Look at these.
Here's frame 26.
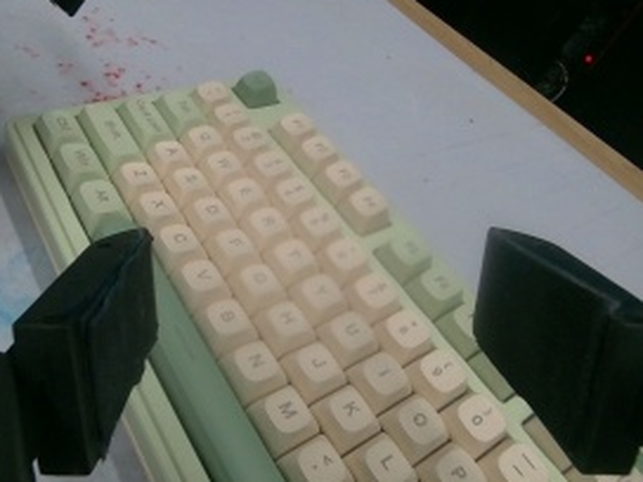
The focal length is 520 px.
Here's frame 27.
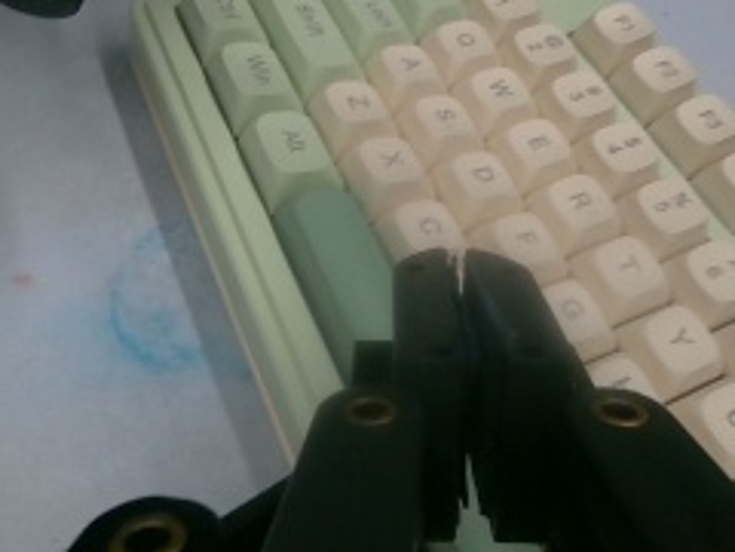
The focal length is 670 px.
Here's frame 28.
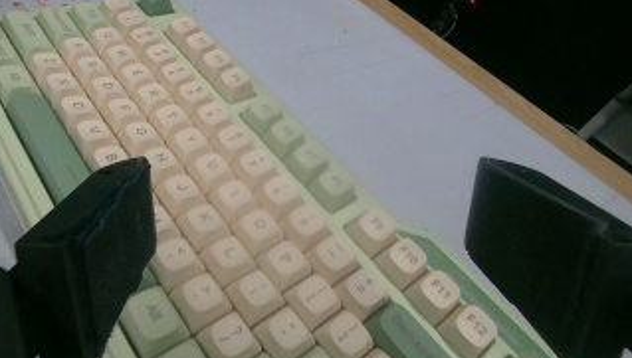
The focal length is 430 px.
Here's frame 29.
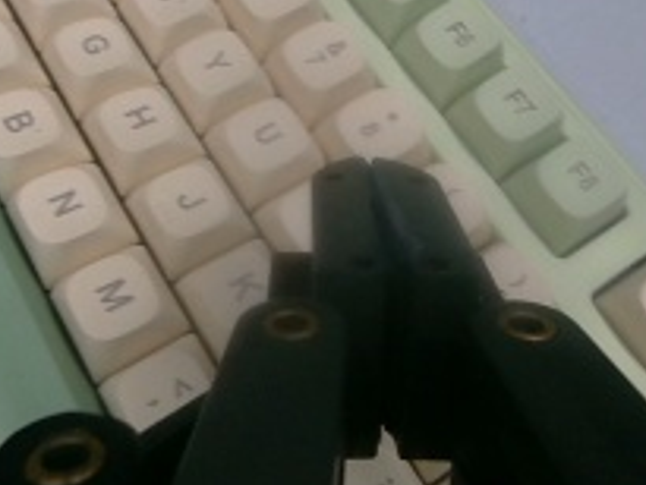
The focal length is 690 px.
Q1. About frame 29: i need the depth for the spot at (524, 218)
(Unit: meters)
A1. approximately 0.133 m

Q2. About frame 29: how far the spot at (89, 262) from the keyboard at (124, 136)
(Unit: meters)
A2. approximately 0.025 m

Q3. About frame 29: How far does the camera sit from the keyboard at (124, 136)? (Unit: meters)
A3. approximately 0.123 m

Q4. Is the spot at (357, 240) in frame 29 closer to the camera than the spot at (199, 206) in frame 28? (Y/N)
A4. Y

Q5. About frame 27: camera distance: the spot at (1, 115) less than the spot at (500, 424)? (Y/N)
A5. N

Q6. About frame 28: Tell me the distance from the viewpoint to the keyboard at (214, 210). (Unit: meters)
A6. approximately 0.183 m

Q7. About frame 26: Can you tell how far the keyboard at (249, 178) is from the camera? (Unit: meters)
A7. approximately 0.228 m

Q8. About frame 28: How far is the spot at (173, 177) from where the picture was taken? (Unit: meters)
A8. approximately 0.190 m

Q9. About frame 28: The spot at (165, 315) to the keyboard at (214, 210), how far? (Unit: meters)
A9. approximately 0.050 m

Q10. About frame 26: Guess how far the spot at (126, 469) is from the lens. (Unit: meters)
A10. approximately 0.157 m

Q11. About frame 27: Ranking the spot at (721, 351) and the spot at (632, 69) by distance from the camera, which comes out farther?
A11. the spot at (632, 69)

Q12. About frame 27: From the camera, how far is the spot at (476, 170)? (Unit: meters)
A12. approximately 0.151 m

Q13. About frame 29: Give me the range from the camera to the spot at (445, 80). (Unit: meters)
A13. approximately 0.136 m

